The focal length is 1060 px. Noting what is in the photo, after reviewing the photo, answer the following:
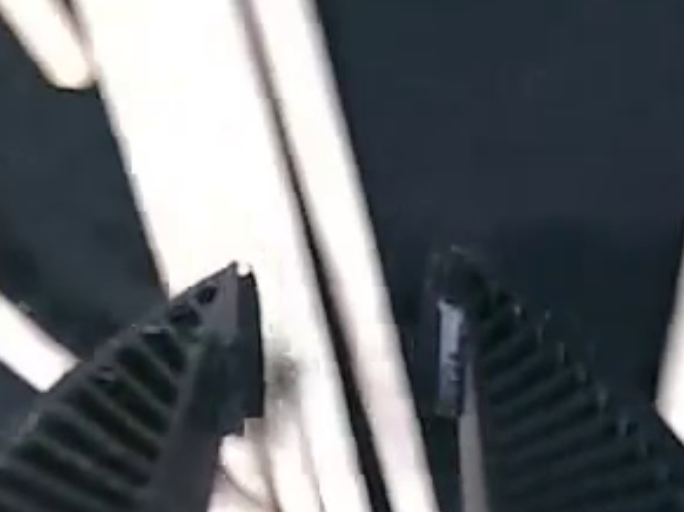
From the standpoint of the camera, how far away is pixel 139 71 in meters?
0.130

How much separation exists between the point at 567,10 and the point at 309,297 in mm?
51

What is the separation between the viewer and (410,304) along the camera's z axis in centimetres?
14.8

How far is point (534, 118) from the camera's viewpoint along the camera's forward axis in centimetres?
13.6

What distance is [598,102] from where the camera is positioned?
136 mm

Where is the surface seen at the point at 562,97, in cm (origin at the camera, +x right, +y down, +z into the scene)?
(2.8, -2.0, 13.5)

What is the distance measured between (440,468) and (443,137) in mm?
54

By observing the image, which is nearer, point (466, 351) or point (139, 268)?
point (466, 351)

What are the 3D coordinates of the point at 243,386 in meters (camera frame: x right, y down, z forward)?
(-0.012, 0.015, 0.126)

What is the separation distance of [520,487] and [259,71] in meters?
0.061

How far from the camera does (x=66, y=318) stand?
14.6 centimetres

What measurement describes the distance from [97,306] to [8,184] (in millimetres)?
21

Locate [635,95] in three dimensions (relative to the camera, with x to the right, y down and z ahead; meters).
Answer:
(0.038, -0.021, 0.136)

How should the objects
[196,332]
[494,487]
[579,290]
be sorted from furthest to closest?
[579,290]
[196,332]
[494,487]

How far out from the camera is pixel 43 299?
0.475 ft

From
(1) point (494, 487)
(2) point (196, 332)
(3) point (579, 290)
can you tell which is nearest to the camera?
(1) point (494, 487)

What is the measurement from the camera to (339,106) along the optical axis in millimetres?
134

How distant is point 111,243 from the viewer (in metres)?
0.141

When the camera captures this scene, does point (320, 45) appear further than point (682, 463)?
Yes

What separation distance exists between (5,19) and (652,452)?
87 mm

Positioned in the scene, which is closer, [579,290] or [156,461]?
[156,461]

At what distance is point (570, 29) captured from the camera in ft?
0.430
